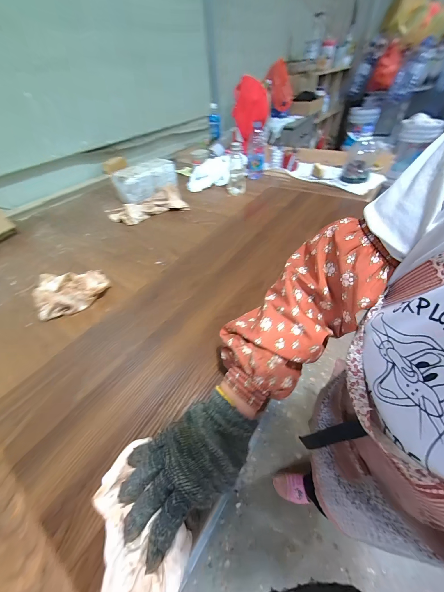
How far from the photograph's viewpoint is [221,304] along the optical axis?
44.8 cm

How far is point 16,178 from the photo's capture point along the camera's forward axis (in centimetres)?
93.5

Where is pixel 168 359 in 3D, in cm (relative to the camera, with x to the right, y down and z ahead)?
(-9.1, 10.8, 37.2)

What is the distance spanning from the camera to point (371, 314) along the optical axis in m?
0.24

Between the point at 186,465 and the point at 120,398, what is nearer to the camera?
the point at 186,465

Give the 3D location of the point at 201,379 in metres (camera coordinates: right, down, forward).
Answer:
(-0.032, 0.131, 0.344)

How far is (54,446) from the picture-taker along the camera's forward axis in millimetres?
294

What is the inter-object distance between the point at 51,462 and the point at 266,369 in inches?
11.89

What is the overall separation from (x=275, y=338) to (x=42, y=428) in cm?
34.4

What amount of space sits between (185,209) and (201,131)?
111.8 cm

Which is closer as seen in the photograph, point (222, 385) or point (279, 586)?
point (222, 385)

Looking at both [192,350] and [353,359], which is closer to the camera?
[353,359]

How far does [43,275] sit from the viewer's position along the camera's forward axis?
0.56m

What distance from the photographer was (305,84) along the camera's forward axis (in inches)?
81.57

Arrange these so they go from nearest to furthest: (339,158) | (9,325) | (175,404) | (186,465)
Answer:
(186,465)
(175,404)
(9,325)
(339,158)

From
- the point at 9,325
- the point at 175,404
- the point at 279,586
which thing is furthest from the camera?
the point at 279,586

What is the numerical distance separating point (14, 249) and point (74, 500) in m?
0.73

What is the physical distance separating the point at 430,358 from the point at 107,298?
1.794 ft

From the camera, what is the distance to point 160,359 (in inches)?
14.73

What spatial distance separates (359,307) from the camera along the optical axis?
0.760 feet

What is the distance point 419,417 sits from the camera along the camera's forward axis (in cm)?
18.2

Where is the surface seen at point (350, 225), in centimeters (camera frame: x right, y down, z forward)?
(14.2, -7.8, 24.3)

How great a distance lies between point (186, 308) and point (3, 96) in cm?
131.0
